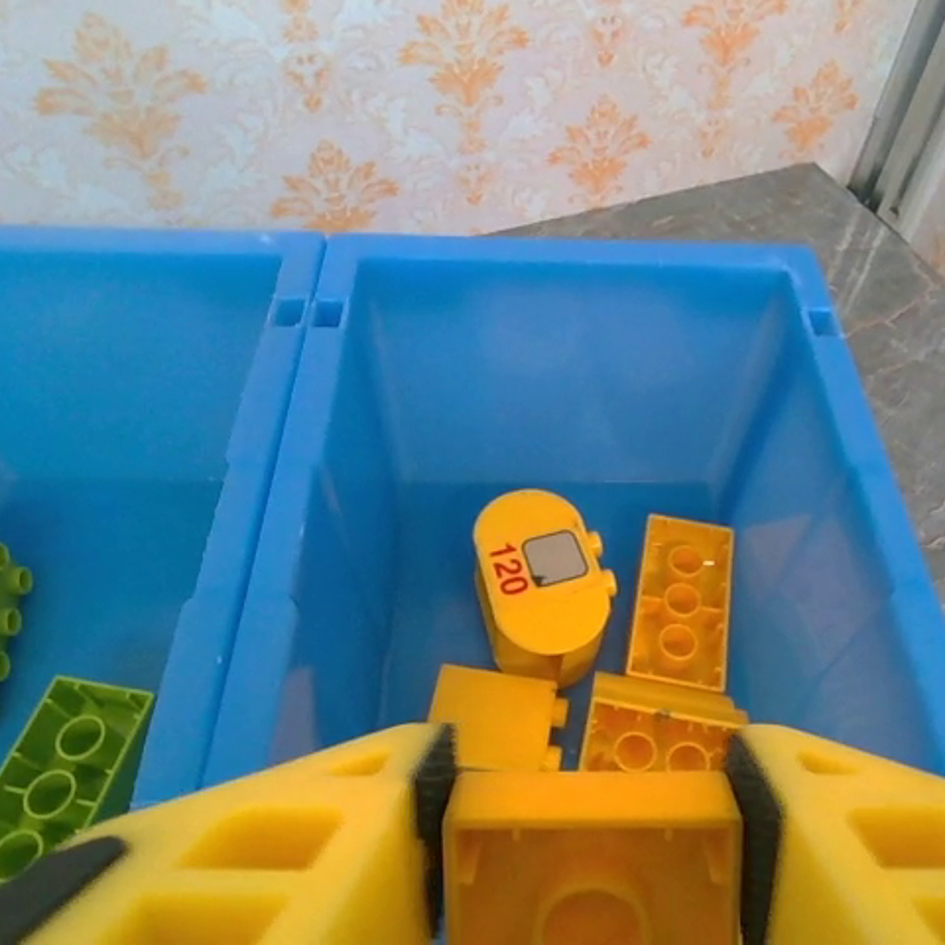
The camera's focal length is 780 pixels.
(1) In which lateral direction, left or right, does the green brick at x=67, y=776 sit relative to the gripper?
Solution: left
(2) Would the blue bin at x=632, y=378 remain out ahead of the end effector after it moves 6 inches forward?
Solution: yes
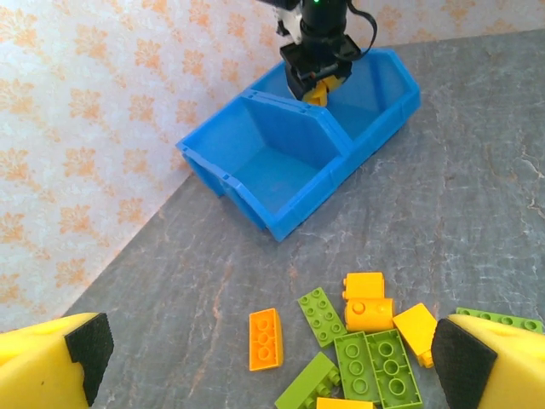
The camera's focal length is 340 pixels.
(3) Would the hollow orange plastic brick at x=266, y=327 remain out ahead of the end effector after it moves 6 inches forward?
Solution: yes
